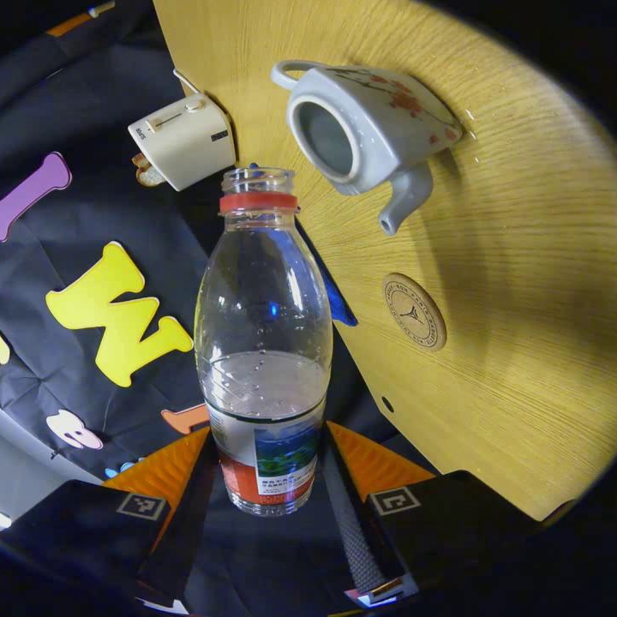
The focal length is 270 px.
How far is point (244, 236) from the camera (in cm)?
9.4
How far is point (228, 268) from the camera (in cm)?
9.4
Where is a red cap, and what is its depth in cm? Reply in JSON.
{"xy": [259, 200], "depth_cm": 9.0}
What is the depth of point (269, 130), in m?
0.284
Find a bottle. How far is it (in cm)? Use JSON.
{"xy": [262, 339], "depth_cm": 9.3}
